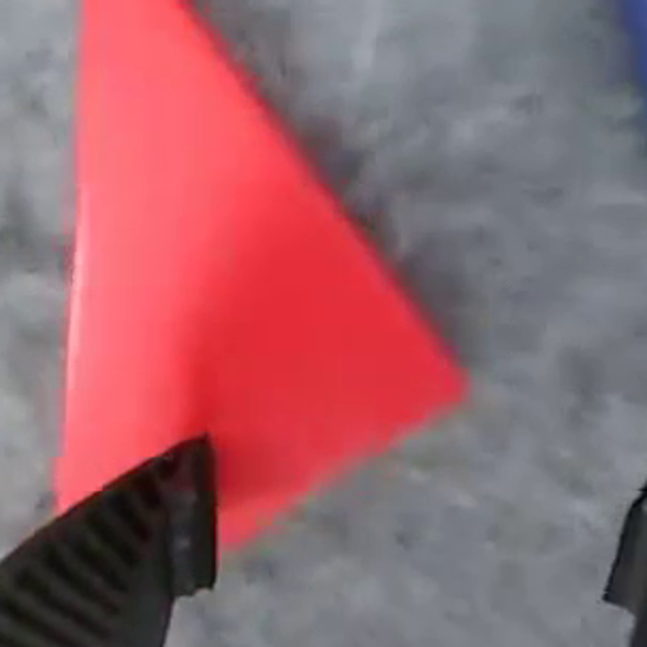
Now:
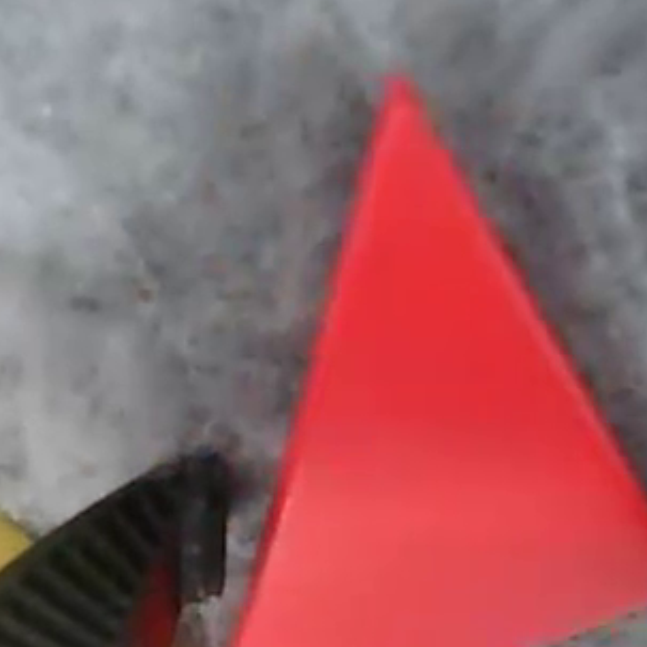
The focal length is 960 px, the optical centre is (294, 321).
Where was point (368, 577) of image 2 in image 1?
hidden
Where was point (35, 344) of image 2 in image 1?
out of view
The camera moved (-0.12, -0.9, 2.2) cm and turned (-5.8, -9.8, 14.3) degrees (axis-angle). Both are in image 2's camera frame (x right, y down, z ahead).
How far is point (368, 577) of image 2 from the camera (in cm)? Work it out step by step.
In image 1: hidden, so can't triangulate
Depth by eye ≈ 11.2 cm
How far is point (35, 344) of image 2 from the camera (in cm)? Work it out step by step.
In image 1: out of view, so can't triangulate
Depth by eye ≈ 10.8 cm
